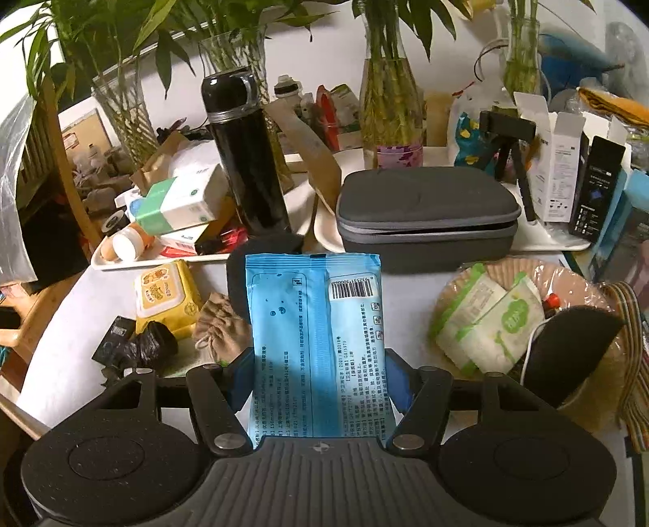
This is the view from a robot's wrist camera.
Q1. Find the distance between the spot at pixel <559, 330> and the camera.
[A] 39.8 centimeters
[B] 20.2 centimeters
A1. [B]

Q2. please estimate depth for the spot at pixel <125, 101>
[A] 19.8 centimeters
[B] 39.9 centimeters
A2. [B]

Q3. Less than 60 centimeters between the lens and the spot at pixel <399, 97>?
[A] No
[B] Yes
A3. [B]

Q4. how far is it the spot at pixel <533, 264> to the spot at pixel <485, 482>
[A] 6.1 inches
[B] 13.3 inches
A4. [B]

